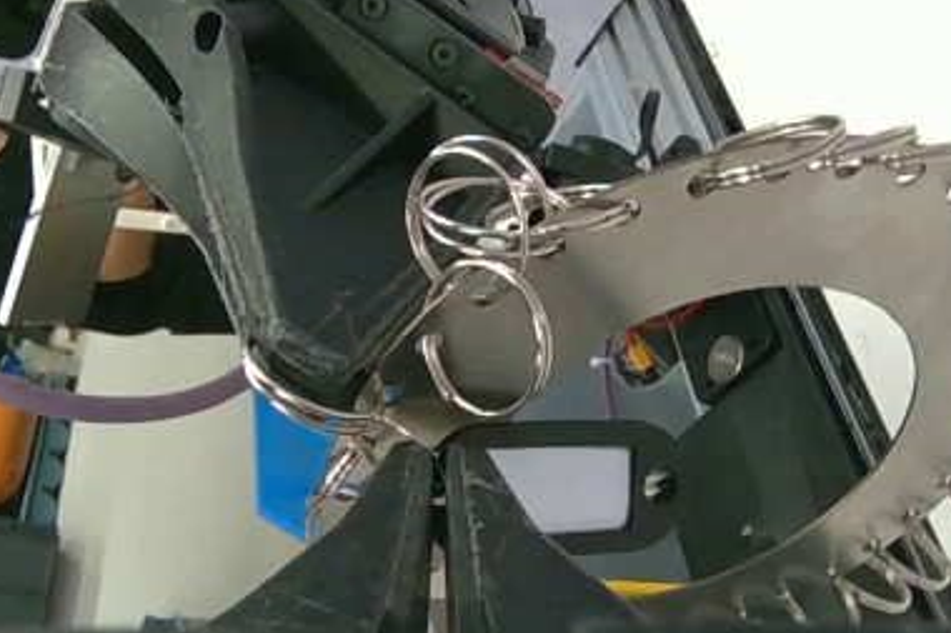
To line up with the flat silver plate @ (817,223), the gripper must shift right.
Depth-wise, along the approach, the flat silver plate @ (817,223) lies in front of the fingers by 36 millimetres.
